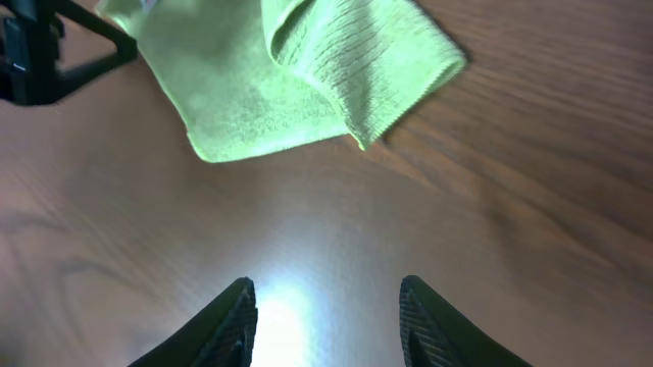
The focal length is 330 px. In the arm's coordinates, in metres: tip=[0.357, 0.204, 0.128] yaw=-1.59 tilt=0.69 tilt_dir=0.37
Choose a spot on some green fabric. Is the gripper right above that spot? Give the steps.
Green fabric: at (287, 72)
Going straight down, the gripper lands at: (385, 273)
Offset right in the image ≈ -0.074 m
Offset up in the image ≈ 0.157 m
Image right, in the arm's axes = (cos(yaw), sin(yaw)) = (cos(-1.59), sin(-1.59)) = (-0.019, -1.000)
Image up, in the arm's axes = (-sin(yaw), cos(yaw)) = (1.000, -0.019)
Move = offset right × image right + offset up × image up = -0.074 × (-0.019, -1.000) + 0.157 × (1.000, -0.019) = (0.158, 0.071) m
New position = tip + move = (0.357, 0.204) + (0.158, 0.071) = (0.515, 0.275) m
Distance to move = √(0.158² + 0.071²) = 0.173 m
Lined up (within 0.02 m)? 0.173 ≥ 0.02, so no
